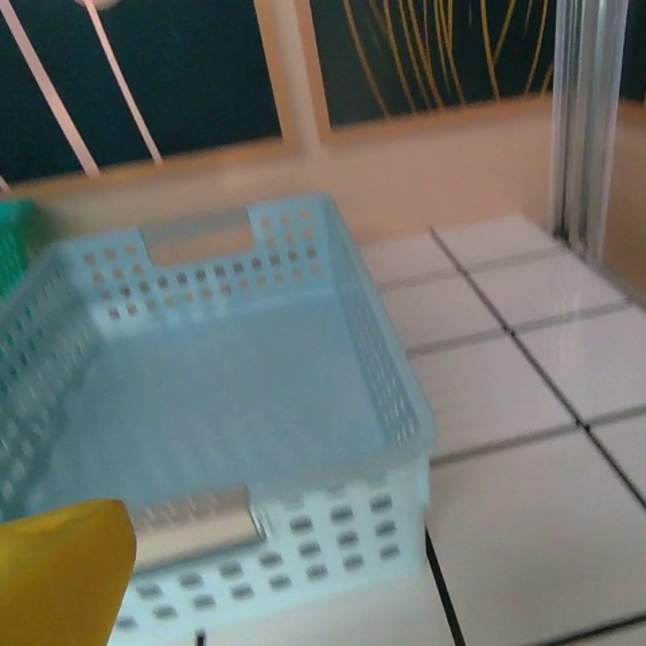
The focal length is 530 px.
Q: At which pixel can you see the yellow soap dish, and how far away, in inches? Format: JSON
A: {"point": null, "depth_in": null}
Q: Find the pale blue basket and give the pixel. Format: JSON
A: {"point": [395, 377]}
